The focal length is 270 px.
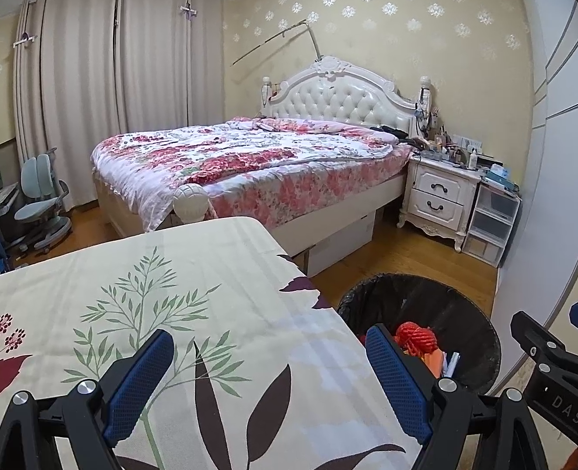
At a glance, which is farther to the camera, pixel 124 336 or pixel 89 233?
pixel 89 233

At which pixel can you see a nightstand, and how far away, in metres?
[440, 192], 1.623 metres

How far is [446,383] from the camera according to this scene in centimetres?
6.4

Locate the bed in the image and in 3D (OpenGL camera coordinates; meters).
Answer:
(248,161), at (-0.135, 0.251, -0.884)

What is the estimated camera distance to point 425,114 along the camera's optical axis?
1789 millimetres

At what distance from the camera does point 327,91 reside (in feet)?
7.611

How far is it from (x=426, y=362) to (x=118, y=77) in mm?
3177

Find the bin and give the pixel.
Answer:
[479,314]

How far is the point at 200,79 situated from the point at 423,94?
2.452m

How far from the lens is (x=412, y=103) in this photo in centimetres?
185.6

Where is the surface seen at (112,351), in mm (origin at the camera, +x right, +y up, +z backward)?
(-171, -111, -201)

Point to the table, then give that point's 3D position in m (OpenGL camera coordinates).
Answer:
(60,279), at (-0.345, -0.060, -0.292)

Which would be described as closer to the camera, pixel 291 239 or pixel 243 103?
pixel 291 239

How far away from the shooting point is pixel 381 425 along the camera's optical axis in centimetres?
16.4

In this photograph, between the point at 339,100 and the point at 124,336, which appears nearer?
the point at 124,336

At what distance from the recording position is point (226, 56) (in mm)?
2883

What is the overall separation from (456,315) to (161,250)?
0.507 metres

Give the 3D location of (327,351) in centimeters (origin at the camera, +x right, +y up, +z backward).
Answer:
(3.7, -10.8, -23.3)

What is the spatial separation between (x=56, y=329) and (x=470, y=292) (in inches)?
67.04

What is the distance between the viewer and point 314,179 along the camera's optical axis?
40.33 inches

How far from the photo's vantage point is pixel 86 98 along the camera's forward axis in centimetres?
184.7
